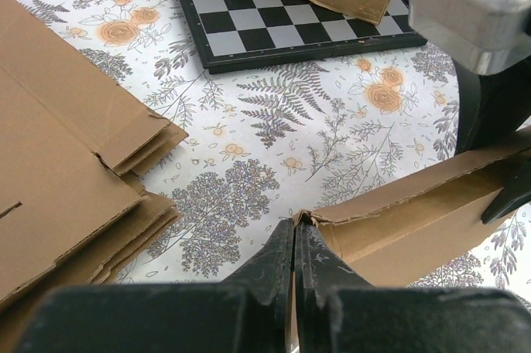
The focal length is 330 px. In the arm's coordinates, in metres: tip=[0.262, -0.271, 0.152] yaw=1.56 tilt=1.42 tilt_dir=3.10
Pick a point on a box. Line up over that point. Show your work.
Box: at (408, 225)
Where the gripper would land: (270, 297)
Gap right in the image ≈ 0.057 m
Gap up in the image ≈ 0.009 m
Image right, in the arm's axes = (cos(yaw), sin(yaw)) = (cos(1.56), sin(1.56)) = (0.011, 1.000)
Image up, in the arm's axes = (-sin(yaw), cos(yaw)) = (-1.000, 0.011)
Move = gap right · image right + gap up · image up = 0.057 · (0.011, 1.000) + 0.009 · (-1.000, 0.011) = (-0.008, 0.057) m
Target = tip + move = (0.262, -0.271) + (-0.008, 0.057) = (0.254, -0.214) m
Distance to move = √((-0.008)² + 0.057²) = 0.058 m
Lined up to begin with (within 0.02 m)? 0.058 ≥ 0.02, so no
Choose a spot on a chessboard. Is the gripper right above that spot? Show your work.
Chessboard: at (253, 32)
Where the gripper would land: (270, 297)
Gap right in the image ≈ -0.038 m
Gap up in the image ≈ 0.289 m
Image right, in the arm's axes = (cos(yaw), sin(yaw)) = (cos(1.56), sin(1.56)) = (0.011, 1.000)
Image up, in the arm's axes = (-sin(yaw), cos(yaw)) = (-1.000, 0.011)
Move = gap right · image right + gap up · image up = -0.038 · (0.011, 1.000) + 0.289 · (-1.000, 0.011) = (-0.289, -0.035) m
Target = tip + move = (0.262, -0.271) + (-0.289, -0.035) = (-0.027, -0.306) m
Distance to move = √((-0.289)² + (-0.035)²) = 0.291 m
Lined up (within 0.02 m)? 0.291 ≥ 0.02, so no
